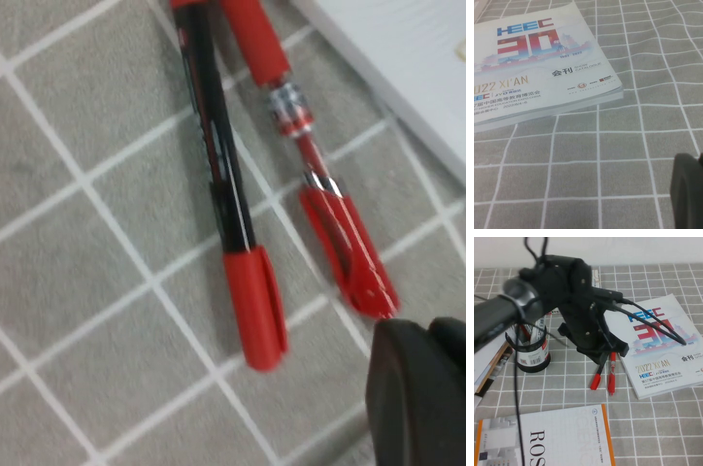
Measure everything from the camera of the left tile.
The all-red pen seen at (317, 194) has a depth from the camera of 0.19 m.
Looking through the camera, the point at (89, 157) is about 0.18 m away.
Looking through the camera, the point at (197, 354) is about 0.19 m away.
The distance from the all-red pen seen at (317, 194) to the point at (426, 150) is 0.04 m.
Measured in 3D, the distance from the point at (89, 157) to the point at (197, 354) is 0.07 m.
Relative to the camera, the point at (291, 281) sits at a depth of 0.20 m.
